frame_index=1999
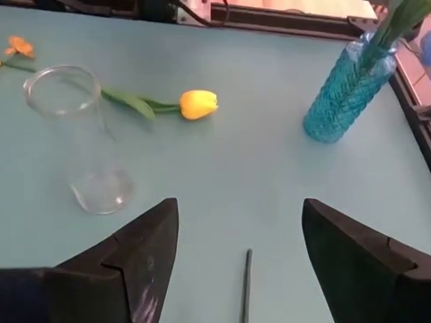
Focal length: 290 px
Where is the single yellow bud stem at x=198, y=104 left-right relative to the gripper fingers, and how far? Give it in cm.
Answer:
left by 3.2 centimeters
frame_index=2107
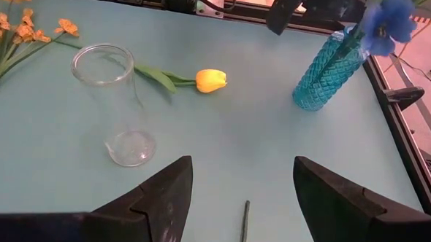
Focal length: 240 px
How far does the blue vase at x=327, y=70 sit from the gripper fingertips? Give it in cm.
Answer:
26.0 centimeters
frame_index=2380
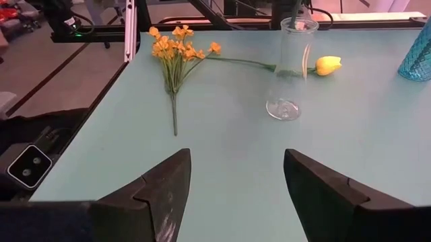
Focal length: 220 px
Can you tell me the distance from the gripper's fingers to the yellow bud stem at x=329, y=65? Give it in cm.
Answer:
38.1 centimeters
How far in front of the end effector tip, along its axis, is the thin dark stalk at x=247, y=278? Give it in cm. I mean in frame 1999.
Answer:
11.9 centimeters
